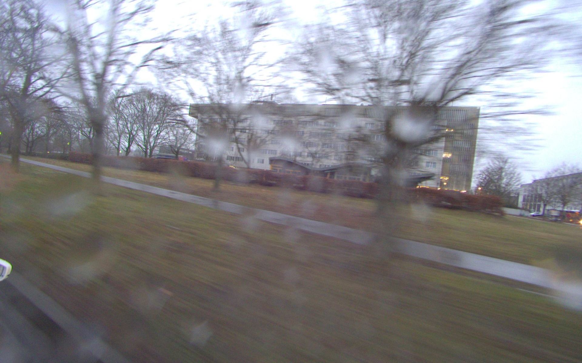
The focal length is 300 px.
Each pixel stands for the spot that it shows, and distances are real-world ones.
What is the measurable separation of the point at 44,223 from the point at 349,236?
6.94 m

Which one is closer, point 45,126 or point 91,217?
point 91,217

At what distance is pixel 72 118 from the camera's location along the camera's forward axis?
18.9m

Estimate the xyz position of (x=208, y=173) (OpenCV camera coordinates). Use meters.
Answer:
(-11.68, -2.22, 41.79)

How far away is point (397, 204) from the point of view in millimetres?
5383

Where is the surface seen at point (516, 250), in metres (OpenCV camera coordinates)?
(7.17, 1.88, 9.55)

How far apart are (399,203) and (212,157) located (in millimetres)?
43744

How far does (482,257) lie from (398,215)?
12.8ft

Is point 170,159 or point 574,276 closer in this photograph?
point 574,276

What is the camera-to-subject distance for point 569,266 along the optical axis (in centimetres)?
757

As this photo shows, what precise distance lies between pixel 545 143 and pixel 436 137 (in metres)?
11.2

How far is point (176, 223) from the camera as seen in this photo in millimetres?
7107

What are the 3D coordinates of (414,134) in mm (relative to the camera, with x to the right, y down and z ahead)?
(2164, -938, 5296)

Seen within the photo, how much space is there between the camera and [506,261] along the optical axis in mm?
7482

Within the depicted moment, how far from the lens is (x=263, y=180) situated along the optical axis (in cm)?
3863

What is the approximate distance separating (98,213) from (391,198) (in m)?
6.79

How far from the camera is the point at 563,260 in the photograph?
8.63m

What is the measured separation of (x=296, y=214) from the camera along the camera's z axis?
13.1 metres

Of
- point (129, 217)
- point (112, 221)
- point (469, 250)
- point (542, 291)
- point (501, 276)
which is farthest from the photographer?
point (469, 250)

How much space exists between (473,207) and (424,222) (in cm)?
1703

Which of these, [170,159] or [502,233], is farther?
[170,159]

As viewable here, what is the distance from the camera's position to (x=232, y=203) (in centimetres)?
1457

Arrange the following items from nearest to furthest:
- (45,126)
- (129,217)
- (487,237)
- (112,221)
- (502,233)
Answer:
(112,221), (129,217), (487,237), (502,233), (45,126)
